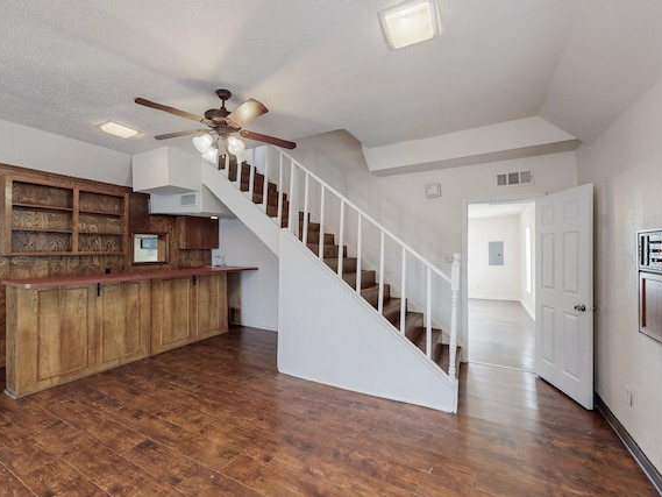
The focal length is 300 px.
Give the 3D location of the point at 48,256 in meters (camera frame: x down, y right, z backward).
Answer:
(0.10, -3.53, -3.85)

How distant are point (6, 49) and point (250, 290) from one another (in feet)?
13.4

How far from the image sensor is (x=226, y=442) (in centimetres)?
218

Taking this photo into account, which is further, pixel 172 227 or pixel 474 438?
pixel 172 227

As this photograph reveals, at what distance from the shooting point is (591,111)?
7.61 ft

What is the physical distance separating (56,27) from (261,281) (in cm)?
402

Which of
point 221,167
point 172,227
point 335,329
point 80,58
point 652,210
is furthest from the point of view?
point 172,227

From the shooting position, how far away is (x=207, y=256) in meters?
5.75

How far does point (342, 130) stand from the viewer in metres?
4.22

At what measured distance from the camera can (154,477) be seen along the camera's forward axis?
1849 mm

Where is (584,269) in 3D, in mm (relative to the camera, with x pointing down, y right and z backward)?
(188, 2278, -2596)

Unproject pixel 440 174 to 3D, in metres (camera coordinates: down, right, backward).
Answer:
(-0.94, 1.40, -3.74)

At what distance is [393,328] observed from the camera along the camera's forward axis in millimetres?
2802

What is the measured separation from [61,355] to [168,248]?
85.6 inches

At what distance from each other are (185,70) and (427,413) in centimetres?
337

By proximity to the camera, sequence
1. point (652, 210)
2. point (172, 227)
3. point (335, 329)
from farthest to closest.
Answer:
1. point (172, 227)
2. point (335, 329)
3. point (652, 210)

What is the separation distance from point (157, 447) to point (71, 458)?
52cm

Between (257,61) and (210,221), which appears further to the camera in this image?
(210,221)

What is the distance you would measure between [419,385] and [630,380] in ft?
4.97

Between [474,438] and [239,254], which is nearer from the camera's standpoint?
[474,438]

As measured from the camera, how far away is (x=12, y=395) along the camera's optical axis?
115 inches

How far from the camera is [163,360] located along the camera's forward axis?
3859 mm

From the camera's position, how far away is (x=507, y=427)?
7.53ft
